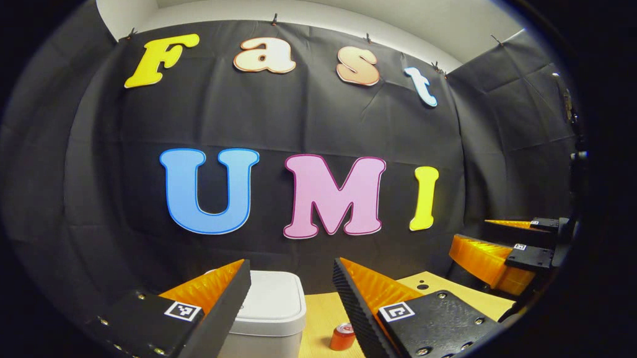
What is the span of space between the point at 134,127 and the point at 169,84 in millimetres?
228

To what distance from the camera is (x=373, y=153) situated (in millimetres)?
702

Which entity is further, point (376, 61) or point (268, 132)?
point (376, 61)

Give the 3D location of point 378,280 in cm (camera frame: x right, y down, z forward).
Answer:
(4.1, 7.3, 10.9)

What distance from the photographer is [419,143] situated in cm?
76.0

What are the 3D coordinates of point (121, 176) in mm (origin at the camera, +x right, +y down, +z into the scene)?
(-710, -11, 451)

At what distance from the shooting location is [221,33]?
1.831 ft

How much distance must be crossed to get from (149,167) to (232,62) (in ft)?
1.764

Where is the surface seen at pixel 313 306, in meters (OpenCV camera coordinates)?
(0.002, 0.546, 0.603)

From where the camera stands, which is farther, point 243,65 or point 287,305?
point 243,65

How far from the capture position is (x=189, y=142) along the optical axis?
1.751 ft

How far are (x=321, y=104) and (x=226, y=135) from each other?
350 millimetres

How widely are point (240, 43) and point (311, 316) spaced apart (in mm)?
1226

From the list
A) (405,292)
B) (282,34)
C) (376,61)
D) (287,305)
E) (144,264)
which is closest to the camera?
(405,292)

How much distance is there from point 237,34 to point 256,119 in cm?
50.4

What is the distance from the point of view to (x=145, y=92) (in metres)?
0.471

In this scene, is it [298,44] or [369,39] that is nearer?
[298,44]

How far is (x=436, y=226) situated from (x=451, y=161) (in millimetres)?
355

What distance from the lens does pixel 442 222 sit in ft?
2.609

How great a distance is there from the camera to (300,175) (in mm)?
632

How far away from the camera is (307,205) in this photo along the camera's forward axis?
63.6 cm

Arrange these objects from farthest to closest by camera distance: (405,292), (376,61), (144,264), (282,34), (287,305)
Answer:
(376,61) > (282,34) > (144,264) > (287,305) > (405,292)

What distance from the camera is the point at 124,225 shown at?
45.9cm
